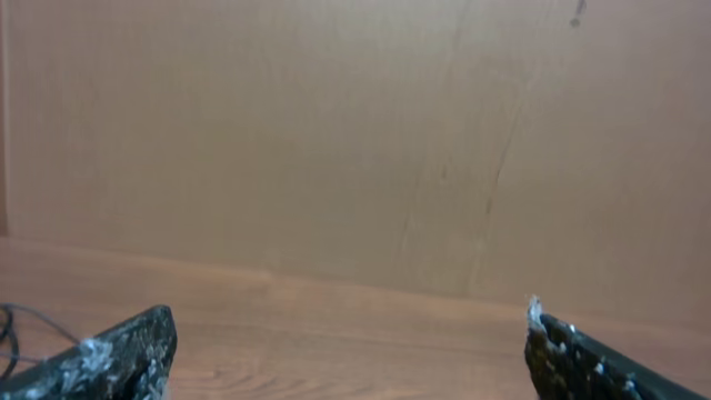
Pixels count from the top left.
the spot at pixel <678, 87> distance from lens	627 mm
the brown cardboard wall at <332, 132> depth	605 mm
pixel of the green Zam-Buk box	no green Zam-Buk box in view
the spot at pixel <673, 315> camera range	760 mm
